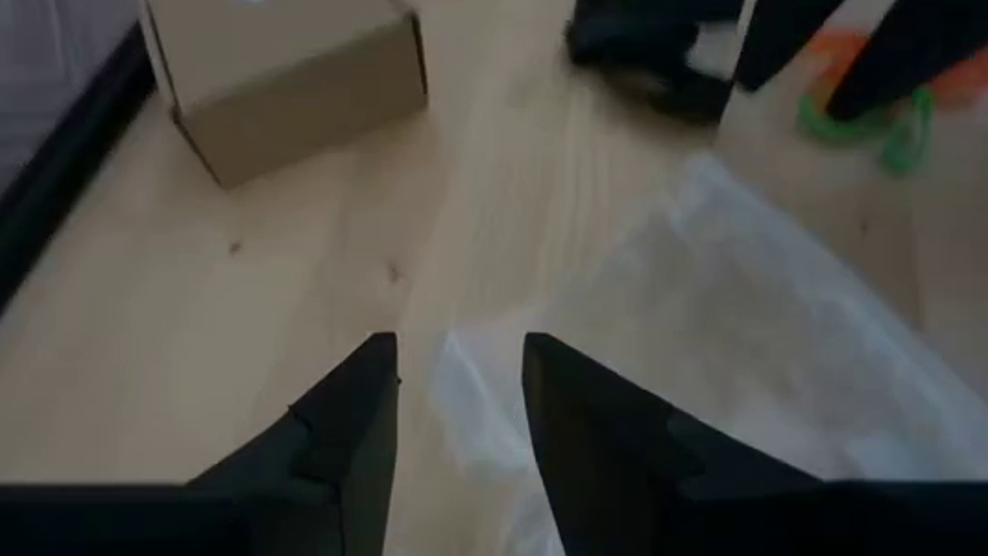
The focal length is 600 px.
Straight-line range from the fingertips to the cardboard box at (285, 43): 18 cm.
